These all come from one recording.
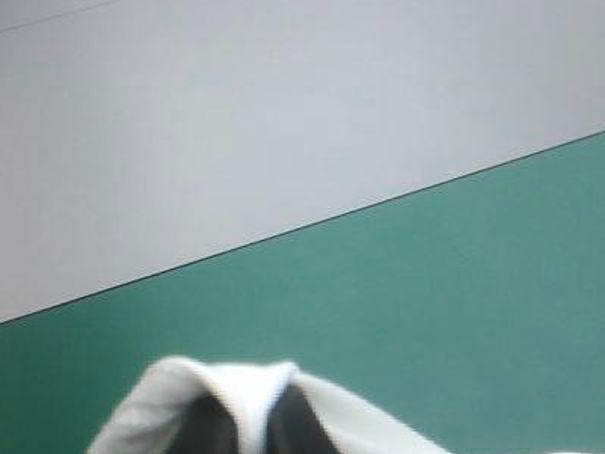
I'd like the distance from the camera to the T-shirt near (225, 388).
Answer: 11.0 centimetres.
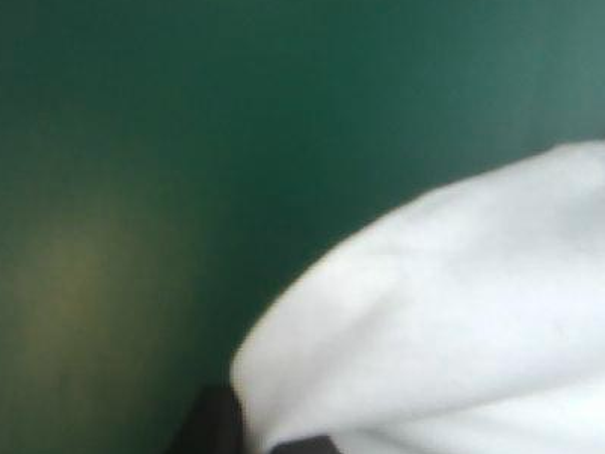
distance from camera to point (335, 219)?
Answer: 22.1 centimetres.
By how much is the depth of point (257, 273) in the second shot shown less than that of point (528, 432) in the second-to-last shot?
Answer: 26.1 centimetres.
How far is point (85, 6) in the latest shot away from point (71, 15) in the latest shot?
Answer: 0.5 centimetres.
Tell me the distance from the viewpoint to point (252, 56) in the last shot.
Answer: 22.5 centimetres.
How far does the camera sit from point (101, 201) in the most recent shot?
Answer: 22.5 centimetres.
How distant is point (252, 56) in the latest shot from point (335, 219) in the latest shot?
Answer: 5.5 centimetres.
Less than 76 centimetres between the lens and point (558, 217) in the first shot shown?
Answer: Yes.
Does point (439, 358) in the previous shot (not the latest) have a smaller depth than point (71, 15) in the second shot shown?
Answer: No.
